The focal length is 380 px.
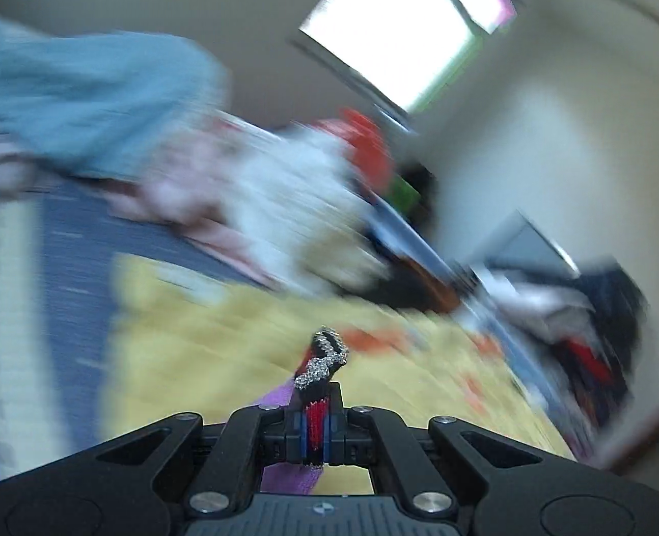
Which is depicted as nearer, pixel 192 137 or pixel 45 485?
pixel 45 485

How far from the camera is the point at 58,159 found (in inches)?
16.42

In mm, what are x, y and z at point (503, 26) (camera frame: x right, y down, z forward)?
(1348, -1911, 2289)

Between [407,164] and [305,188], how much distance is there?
94.93 inches

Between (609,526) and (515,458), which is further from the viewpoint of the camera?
(515,458)

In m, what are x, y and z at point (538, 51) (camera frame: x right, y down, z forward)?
(1.721, -1.842, 2.422)

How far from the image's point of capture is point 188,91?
0.532m

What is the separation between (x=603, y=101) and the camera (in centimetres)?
210.3

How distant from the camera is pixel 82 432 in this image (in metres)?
0.225

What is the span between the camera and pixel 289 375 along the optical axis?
375 mm

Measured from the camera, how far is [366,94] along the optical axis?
2170 mm

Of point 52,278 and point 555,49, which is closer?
point 52,278

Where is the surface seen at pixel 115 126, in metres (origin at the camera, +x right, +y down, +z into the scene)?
(-0.303, -0.211, 0.456)

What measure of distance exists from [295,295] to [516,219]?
97.78 inches

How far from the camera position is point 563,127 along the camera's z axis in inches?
91.71

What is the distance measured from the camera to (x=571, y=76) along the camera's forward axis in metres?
2.259

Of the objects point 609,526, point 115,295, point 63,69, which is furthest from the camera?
point 63,69

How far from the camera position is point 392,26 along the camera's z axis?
192.4 cm

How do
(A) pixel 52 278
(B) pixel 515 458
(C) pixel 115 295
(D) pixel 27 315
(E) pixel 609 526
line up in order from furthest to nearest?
(C) pixel 115 295 → (A) pixel 52 278 → (D) pixel 27 315 → (B) pixel 515 458 → (E) pixel 609 526

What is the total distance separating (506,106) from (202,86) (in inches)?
110.93

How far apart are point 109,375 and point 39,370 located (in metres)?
0.066

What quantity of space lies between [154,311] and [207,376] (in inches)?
3.37

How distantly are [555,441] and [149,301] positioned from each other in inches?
36.39
